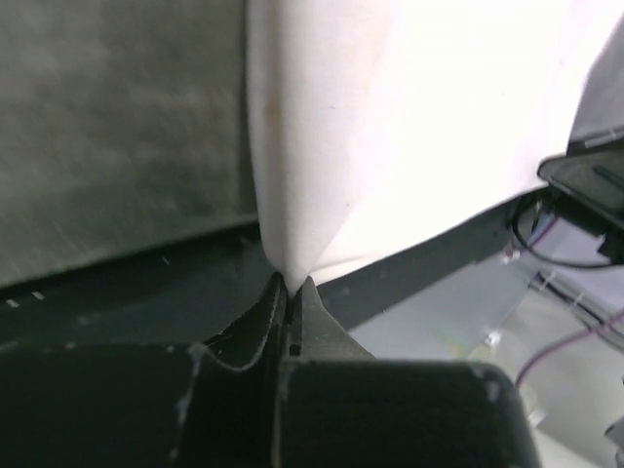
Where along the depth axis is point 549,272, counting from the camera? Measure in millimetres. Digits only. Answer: 699
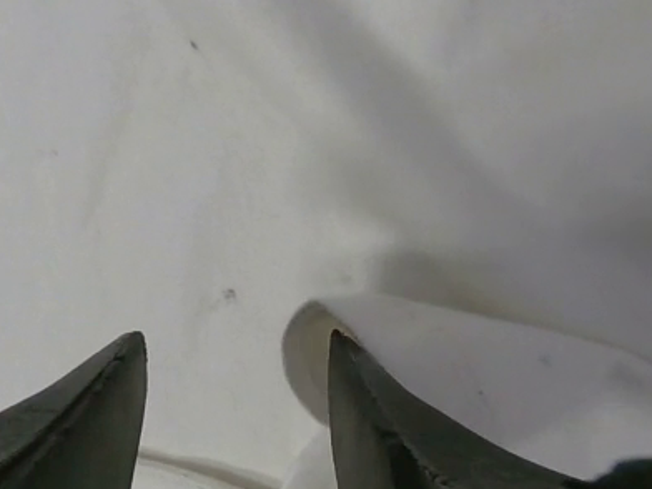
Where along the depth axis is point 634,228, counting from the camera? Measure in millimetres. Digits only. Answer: 157
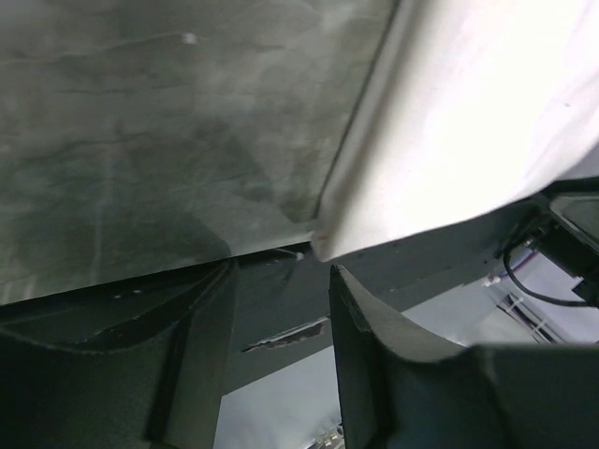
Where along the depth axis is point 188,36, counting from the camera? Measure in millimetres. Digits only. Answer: 83
